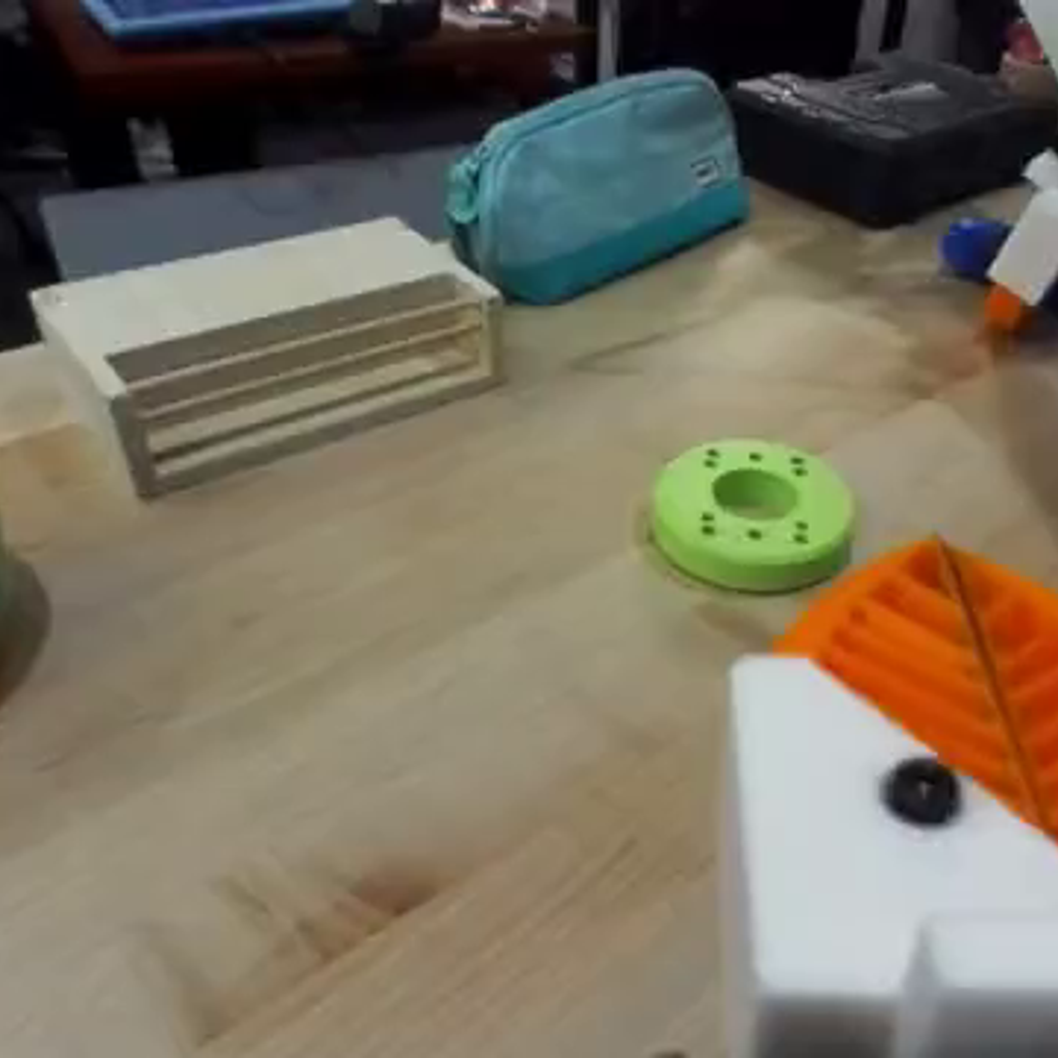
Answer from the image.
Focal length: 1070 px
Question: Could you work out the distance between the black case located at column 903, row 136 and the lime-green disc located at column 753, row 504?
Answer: 384 millimetres

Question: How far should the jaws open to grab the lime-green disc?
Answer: 85 millimetres

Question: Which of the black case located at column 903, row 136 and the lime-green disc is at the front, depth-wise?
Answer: the lime-green disc

